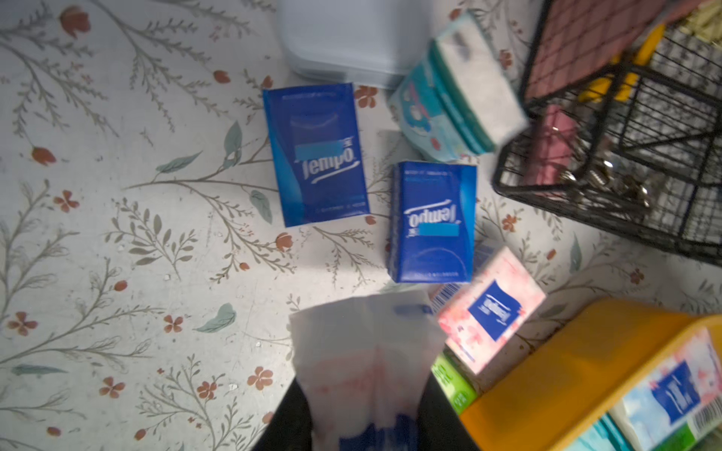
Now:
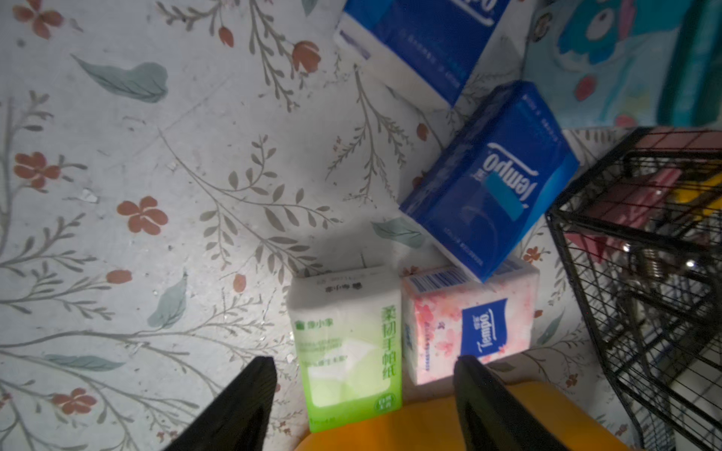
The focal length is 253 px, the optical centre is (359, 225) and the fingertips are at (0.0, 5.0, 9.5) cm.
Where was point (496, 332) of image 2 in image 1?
[505, 304]
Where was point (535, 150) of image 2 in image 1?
[437, 190]
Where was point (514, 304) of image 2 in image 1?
[504, 279]
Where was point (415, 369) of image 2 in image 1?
[467, 365]
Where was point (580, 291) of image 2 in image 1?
[574, 214]
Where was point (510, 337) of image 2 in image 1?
[520, 300]
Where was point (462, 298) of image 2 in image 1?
[462, 301]
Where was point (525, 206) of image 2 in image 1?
[458, 222]
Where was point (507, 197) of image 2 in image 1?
[440, 227]
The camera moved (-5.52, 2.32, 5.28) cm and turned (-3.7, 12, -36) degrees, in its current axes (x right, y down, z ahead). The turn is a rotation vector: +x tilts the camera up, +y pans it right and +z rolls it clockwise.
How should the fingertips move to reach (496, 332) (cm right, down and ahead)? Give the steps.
Same point in image 1: (505, 304)
Lens distortion: small
With the camera's turn undone = (505, 304) rotated by (3.7, -12, 36) degrees = (381, 331)
Parallax in x = 381 - 496 = -115 px
Pixels from centre = 381 - 359 = 22 px
Depth = (focal length * move right - pixels from centre * move ahead) / parallax = (253 * (-5.52) - 22 * 5.28) / (-115) = (-1396.56 - 116.16) / (-115) = -1512.72 / (-115) = 13.2 cm
Right of the camera: about 7.1 cm
Down from the camera: about 5.2 cm
Offset = (right, down, depth) - fingertips = (7.1, 5.2, 13.2) - (0.0, 5.0, 9.5) = (7.1, 0.2, 3.7) cm
Would closing now pinch that exact spot? no
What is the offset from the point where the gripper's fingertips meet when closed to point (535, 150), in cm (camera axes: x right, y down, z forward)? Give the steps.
Same point in image 1: (437, 190)
Lens distortion: small
With the camera's turn undone = (437, 190) rotated by (3.7, -12, 36) degrees = (395, 211)
Parallax in x = 395 - 535 = -140 px
Pixels from centre = 395 - 359 = 36 px
Depth = (focal length * move right - pixels from centre * move ahead) / parallax = (253 * (-5.52) - 36 * 5.28) / (-140) = (-1396.56 - 190.08) / (-140) = -1586.64 / (-140) = 11.3 cm
Right of the camera: about 7.8 cm
Down from the camera: about -3.1 cm
Offset = (right, down, depth) - fingertips = (7.8, -3.1, 11.3) - (0.0, 5.0, 9.5) = (7.8, -8.1, 1.8) cm
Would closing now pinch that exact spot? no
